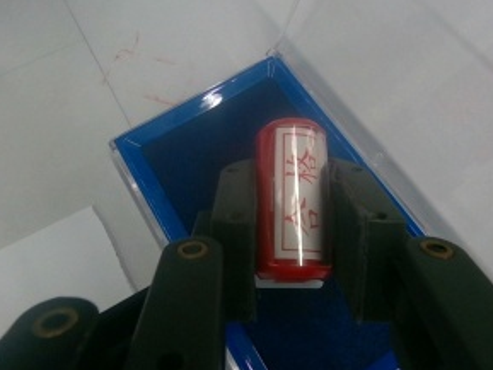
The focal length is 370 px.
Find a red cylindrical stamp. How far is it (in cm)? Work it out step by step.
Position in the image: (292, 174)
Opposite edges: (291, 118), (294, 280)
Size in the image = sqrt((294 - 291)**2 + (280 - 118)**2) = 162 px
Real size ~ 4.2 cm
Distance = focal length * real size / size in the image = 370 * 4.2 / 162 = 9.6 cm
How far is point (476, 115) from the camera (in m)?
0.177
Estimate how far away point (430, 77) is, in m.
0.185
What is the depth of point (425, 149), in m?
0.171
